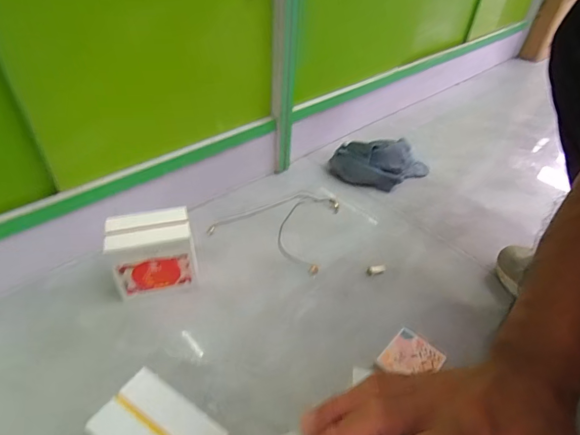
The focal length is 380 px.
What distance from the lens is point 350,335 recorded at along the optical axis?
542 millimetres

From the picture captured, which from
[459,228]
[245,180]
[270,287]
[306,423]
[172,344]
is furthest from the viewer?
[245,180]

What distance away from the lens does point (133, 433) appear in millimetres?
324

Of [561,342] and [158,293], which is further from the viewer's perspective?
[158,293]

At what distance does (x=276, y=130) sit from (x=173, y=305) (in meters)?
0.405

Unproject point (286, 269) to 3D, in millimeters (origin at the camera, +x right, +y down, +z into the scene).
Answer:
(-6, 88, 627)

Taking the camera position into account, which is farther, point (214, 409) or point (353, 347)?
point (353, 347)

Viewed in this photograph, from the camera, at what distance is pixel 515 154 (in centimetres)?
93.3

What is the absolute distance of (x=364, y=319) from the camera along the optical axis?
1.839 ft

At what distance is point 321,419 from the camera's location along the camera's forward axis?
25.3 centimetres

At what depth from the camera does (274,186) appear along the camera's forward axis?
788 millimetres

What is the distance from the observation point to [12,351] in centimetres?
48.1

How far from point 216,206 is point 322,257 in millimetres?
229

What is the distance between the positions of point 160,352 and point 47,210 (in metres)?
0.251

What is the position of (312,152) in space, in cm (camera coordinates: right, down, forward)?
(5.3, -15.2, 89.1)

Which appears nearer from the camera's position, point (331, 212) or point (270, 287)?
point (270, 287)

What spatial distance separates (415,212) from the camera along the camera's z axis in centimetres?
74.0

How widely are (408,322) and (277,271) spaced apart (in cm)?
21.8

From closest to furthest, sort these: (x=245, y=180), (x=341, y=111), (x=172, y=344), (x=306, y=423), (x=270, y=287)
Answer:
1. (x=306, y=423)
2. (x=172, y=344)
3. (x=270, y=287)
4. (x=245, y=180)
5. (x=341, y=111)

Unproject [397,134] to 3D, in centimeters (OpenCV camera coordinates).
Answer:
(30.6, -23.8, 108.6)

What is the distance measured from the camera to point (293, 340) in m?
0.533

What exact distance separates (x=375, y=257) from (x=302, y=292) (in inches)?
5.80

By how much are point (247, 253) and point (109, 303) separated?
22.7cm
